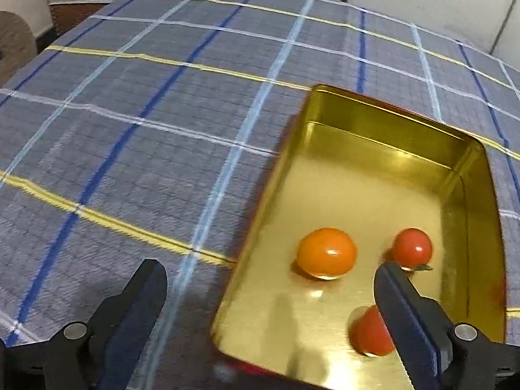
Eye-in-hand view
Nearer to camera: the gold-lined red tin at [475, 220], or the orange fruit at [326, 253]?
The orange fruit is closer.
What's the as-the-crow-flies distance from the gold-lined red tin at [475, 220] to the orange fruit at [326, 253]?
The distance is about 150 mm.
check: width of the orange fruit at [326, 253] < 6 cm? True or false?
true
